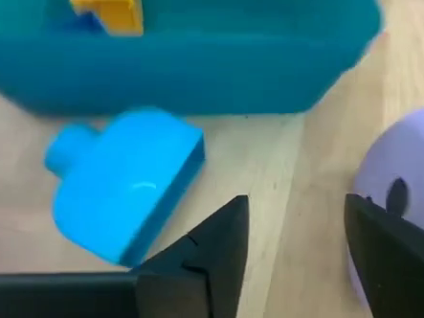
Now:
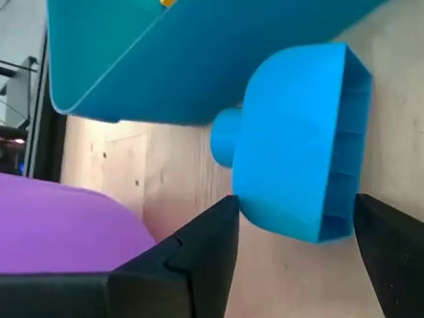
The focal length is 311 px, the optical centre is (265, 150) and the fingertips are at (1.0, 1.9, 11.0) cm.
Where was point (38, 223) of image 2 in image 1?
out of view
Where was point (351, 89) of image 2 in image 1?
[191, 161]
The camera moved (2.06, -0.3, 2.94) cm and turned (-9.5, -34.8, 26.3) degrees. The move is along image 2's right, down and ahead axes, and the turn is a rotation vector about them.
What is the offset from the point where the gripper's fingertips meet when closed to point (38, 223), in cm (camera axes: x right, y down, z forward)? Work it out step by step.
Match in image 1: out of view, so can't triangulate
Depth by eye ≈ 11.6 cm
Right of the camera ≈ -8.6 cm
Down from the camera ≈ 2.8 cm
From the fingertips = (right, down, depth) - fingertips = (-8.6, 2.8, 11.6) - (1.0, 1.9, 11.0) = (-9.6, 0.9, 0.6) cm
Between the fingers? no
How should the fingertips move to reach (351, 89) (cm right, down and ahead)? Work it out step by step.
Match in image 1: (191, 161)
Lens distortion: small
Without the rotation = (191, 161) rotated by (9.5, 34.8, -26.3) degrees = (381, 97)
Parallax in x = 381 - 351 = 30 px
Pixels from centre = 381 - 265 = 116 px
Depth = (focal length · move right - pixels from centre · move ahead) / parallax = (311 · 2.06 - 116 · 2.94) / 30 = (640.66 - 341.04) / 30 = 299.62 / 30 = 10.0 cm
Right of the camera = (x - centre x) · depth / focal length = (351 - 265) · 10.0 / 311 = 2.8 cm
Down from the camera = (y - centre y) · depth / focal length = (89 - 150) · 10.0 / 311 = -2.0 cm
From the fingertips = (right, down, depth) - fingertips = (2.8, -2.0, 10.0) - (1.0, 1.9, 11.0) = (1.8, -3.9, -1.0) cm
Between the fingers? no
